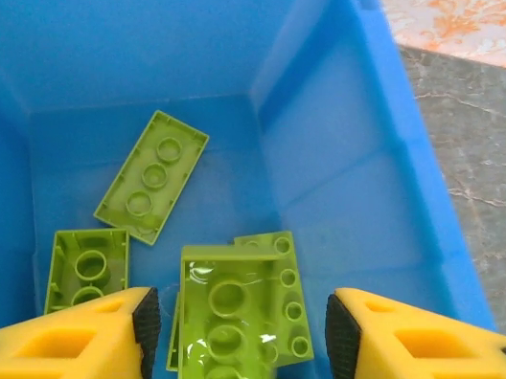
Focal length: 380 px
### Measure the sideways offset of the green brick at (x=224, y=300) from the jaws. Measure in inches. Return JSON. Use signs: + is left.
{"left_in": 0.3}

### Sideways and up-down adjustment to point the claw at the blue bin at (x=319, y=127)? Measure in inches. Return JSON. Count left and down as positive.
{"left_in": -1.2, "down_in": -0.7}

### tcp to the green brick at (x=224, y=300) along the approach axis, how far
Measure in inches. Return JSON.
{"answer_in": 2.3}

### Tell me the along-axis distance from the gripper's tips to the blue bin at (x=319, y=127). Measure in inches. Return JSON.
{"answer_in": 3.2}

